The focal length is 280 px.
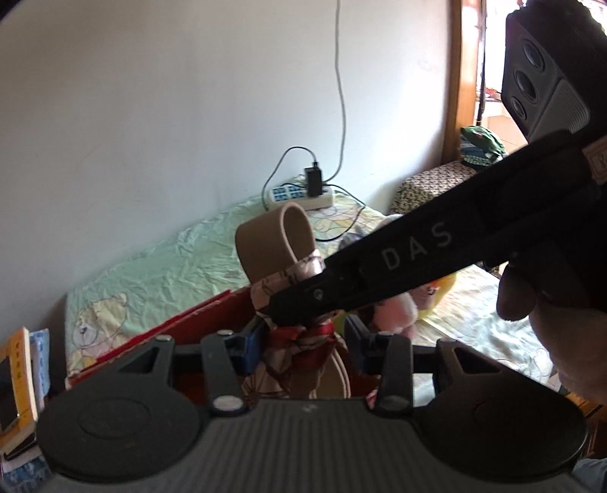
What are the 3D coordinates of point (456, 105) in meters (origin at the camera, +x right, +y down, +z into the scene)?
(0.695, -0.703, 1.110)

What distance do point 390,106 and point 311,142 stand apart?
388 millimetres

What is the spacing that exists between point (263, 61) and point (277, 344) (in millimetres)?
678

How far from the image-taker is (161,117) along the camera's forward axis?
48.6 centimetres

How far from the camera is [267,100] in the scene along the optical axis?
63.2 centimetres

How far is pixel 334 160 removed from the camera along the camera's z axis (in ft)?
2.862

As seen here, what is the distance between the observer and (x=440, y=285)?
36.3cm

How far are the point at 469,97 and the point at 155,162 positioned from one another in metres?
1.399

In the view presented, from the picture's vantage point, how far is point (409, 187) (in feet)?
3.550

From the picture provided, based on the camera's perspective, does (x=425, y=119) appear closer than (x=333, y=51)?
No

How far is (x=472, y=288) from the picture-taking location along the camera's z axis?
1.443 feet

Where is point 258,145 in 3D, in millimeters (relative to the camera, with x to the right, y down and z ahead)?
(-139, -271, 682)

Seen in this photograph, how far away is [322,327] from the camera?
0.405 feet

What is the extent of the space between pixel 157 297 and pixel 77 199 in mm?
281

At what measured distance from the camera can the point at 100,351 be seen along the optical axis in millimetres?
352

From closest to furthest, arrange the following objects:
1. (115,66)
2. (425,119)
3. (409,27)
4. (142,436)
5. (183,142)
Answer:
1. (142,436)
2. (115,66)
3. (183,142)
4. (409,27)
5. (425,119)

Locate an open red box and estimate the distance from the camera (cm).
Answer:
(182, 330), 25.9 cm
